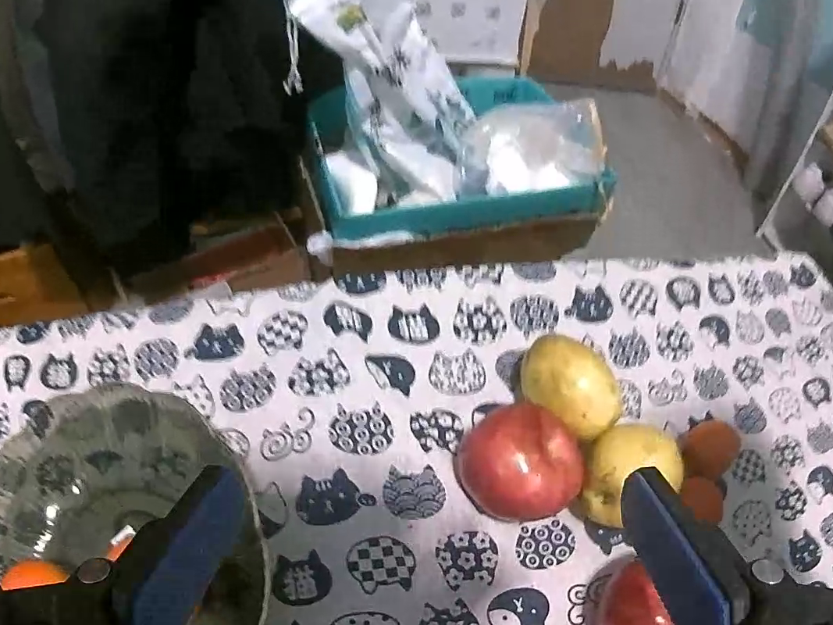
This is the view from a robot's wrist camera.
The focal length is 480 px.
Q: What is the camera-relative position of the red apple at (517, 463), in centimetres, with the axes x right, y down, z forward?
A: (4.8, 7.1, 25.3)
